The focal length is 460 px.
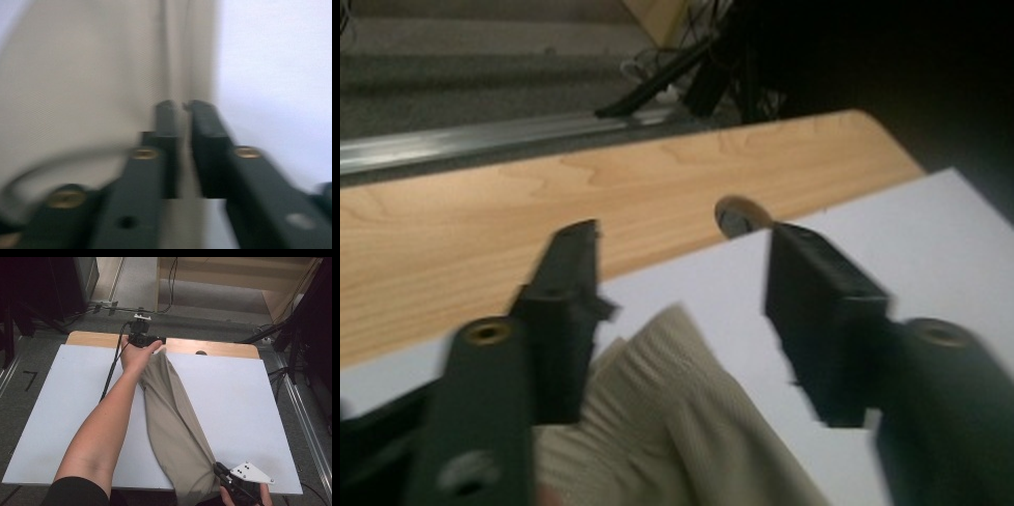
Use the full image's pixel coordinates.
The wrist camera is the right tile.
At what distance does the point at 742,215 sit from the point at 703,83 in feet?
4.045

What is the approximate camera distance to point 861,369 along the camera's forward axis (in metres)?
0.075

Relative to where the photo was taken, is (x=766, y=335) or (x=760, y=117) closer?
(x=766, y=335)

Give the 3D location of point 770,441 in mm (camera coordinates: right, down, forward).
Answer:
(41, 84, 207)

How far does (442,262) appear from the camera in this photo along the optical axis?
21.8 cm

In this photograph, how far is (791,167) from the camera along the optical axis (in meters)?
0.384

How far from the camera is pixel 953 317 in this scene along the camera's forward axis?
319 mm

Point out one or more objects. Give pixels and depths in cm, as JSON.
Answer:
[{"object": "ribbed hem", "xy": [665, 388], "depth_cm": 20.1}]

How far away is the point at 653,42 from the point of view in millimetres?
1723

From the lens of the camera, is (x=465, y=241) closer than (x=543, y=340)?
No

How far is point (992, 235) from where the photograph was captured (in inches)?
15.80

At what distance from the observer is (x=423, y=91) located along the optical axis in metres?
1.167

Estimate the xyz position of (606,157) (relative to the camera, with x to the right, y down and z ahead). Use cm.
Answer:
(-4.8, -6.5, 30.6)

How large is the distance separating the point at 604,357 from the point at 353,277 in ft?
0.398

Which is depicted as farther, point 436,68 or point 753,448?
point 436,68

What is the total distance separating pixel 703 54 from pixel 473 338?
142.6 centimetres

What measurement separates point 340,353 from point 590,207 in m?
0.148

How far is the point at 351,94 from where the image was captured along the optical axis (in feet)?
3.526
